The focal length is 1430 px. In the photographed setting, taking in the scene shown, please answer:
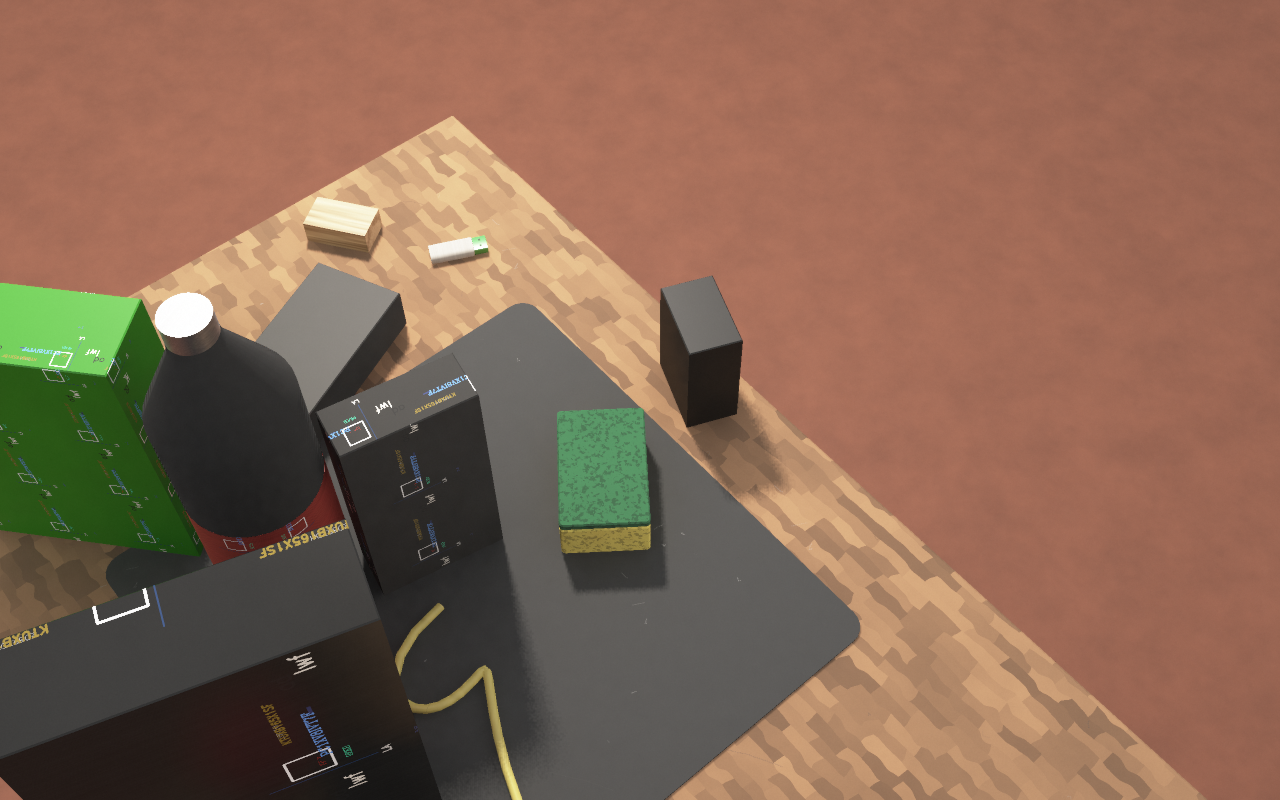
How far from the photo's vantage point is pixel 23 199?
83.23 inches

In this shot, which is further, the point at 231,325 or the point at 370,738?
the point at 231,325

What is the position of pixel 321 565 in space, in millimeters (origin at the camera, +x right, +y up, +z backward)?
(-152, -79, -681)

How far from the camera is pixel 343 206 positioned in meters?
1.189

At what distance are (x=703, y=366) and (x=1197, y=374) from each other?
113.2 cm

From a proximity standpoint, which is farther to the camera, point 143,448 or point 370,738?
point 143,448

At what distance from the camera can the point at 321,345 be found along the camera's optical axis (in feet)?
3.542

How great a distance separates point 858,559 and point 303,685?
45.9 centimetres

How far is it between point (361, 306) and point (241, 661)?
1.605ft

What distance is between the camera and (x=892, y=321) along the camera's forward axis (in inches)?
77.52

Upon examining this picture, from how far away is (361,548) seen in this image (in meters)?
1.005

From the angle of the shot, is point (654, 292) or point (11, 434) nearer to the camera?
point (11, 434)

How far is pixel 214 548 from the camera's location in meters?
0.872

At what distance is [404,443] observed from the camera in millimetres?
878

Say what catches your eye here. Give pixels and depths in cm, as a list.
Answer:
- bottle [234,435]: 78.1 cm

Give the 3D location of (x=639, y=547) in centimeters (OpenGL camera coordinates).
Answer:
(0.0, -10.5, -101.4)

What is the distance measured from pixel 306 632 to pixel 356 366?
0.449m

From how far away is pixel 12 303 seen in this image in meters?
0.875
